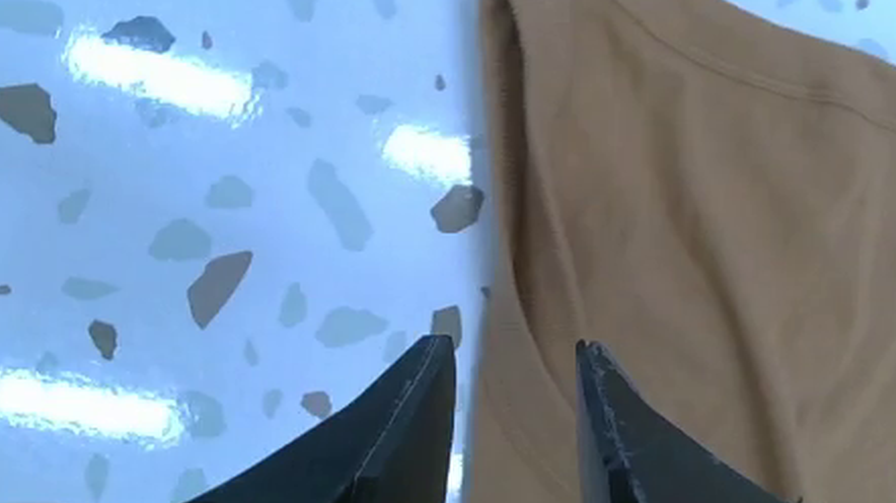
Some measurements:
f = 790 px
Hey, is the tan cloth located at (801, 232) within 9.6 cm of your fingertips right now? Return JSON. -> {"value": false}
